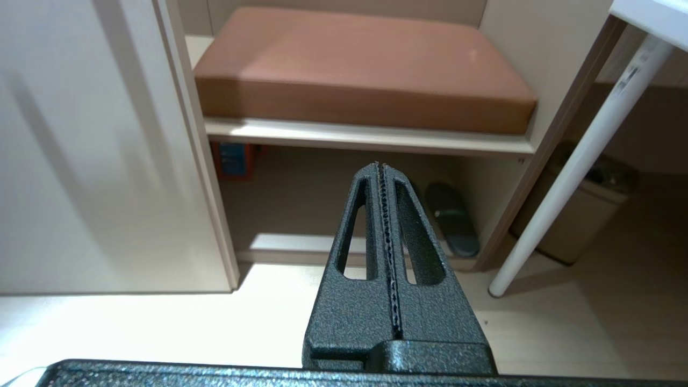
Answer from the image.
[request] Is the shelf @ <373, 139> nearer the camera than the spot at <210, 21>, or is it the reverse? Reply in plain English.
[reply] The shelf @ <373, 139> is closer to the camera.
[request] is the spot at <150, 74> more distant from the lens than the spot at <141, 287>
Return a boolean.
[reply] False
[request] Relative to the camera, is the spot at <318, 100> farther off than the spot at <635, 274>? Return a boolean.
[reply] False
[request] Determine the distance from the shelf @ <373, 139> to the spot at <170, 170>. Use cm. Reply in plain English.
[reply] The distance is about 38.6cm.
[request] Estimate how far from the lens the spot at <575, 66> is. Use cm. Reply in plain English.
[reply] I'd estimate 60.3cm.
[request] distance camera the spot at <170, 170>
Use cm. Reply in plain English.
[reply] Looks like 62.3cm.
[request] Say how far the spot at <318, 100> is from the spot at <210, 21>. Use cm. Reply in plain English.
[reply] That's roughly 56.5cm.
